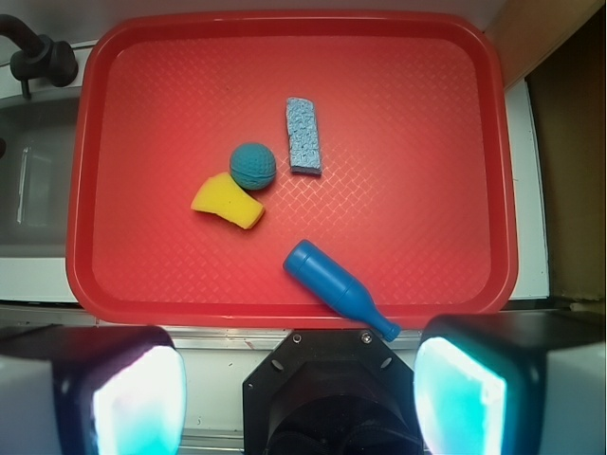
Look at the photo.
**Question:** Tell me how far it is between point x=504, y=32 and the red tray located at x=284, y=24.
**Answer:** 0.219 metres

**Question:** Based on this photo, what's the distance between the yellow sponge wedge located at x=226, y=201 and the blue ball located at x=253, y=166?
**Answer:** 0.039 metres

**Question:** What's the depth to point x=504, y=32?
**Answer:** 0.282 metres

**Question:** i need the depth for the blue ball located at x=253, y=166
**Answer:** 0.271 metres

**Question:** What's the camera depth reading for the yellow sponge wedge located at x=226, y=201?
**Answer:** 0.271 metres

